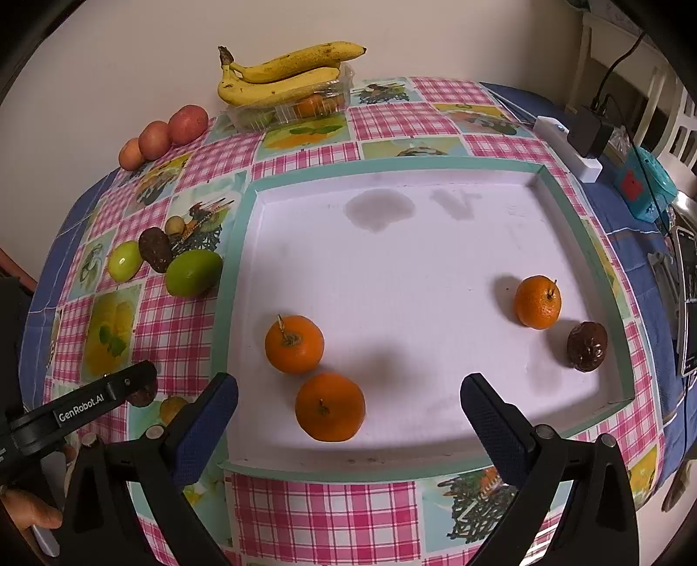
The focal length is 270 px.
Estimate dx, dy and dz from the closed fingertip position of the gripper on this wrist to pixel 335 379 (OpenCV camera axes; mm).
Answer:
(-7, 7, 12)

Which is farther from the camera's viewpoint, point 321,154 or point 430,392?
point 321,154

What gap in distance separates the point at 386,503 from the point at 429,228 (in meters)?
0.204

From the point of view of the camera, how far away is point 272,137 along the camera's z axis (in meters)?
0.299

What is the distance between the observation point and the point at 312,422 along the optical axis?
0.130 m

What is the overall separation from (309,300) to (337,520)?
0.156m

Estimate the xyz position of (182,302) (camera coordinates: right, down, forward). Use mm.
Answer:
(-152, 3, 213)

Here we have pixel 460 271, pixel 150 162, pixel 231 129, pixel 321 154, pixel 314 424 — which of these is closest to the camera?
pixel 314 424

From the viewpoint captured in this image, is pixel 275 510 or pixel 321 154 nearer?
pixel 275 510

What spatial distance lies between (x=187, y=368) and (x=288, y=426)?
10.0 centimetres

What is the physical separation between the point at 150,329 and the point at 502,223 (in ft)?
1.120

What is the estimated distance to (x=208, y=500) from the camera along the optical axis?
136 millimetres

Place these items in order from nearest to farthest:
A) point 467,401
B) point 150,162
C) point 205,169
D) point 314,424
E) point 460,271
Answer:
point 467,401
point 314,424
point 460,271
point 205,169
point 150,162

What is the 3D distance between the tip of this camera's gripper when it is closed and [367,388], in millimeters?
40

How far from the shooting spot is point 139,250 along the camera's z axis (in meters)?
0.230

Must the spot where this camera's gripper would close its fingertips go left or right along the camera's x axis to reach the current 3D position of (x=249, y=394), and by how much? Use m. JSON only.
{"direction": "left", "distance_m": 0.069}

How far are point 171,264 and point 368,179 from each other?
0.190m

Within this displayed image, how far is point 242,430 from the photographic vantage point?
0.520 ft

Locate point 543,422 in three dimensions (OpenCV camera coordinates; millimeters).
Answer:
(135, 85, 132)

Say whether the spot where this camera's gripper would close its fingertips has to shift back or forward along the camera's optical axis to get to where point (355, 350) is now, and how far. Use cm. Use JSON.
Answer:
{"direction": "forward", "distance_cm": 4.4}

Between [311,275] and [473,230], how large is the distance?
0.139 metres

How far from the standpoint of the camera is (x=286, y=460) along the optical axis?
0.148 m

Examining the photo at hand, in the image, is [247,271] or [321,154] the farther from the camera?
[321,154]

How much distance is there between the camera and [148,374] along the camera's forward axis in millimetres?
162

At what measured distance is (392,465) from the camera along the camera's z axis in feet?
0.455

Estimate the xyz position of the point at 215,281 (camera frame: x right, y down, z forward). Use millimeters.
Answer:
(-113, -15, 210)

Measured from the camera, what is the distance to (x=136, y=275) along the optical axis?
9.49 inches
